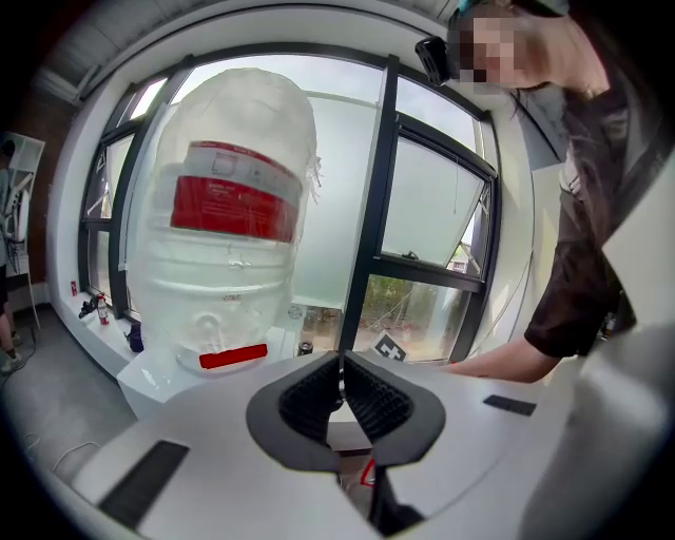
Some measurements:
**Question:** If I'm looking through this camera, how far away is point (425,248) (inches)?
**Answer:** It's roughly 41.5 in from the lens.

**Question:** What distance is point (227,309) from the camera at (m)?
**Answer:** It's roughly 0.168 m from the lens.

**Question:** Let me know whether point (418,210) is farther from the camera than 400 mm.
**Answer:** Yes.

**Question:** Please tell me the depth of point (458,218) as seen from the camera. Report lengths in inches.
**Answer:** Maybe 38.8 in.

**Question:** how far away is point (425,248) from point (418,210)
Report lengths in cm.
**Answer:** I'd say 28.4 cm.

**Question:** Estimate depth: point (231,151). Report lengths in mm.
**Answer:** That's 128 mm.

